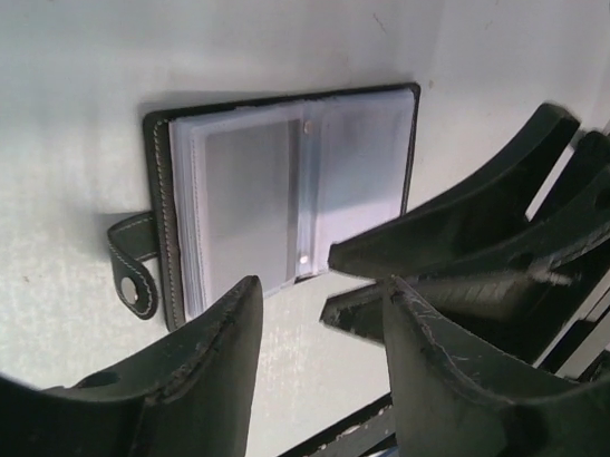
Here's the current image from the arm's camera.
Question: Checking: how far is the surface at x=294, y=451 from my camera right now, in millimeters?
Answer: ~340 mm

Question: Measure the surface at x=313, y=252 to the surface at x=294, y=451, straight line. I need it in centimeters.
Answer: ~16.7 cm

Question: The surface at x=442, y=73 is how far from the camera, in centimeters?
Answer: ~28.3 cm

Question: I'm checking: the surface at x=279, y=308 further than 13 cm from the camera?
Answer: Yes

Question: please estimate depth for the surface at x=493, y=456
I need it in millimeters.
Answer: ~53 mm

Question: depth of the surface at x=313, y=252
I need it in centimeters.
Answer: ~25.9 cm

